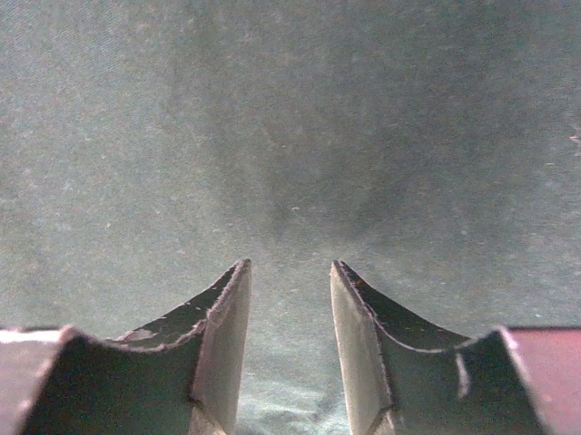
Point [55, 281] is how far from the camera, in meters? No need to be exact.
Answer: 0.22 m.
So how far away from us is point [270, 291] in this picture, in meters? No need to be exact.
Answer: 0.19 m.
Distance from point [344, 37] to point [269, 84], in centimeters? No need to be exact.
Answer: 3 cm.
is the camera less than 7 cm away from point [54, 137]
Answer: Nope.
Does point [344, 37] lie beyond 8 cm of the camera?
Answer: Yep.
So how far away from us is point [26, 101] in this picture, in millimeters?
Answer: 146 mm.
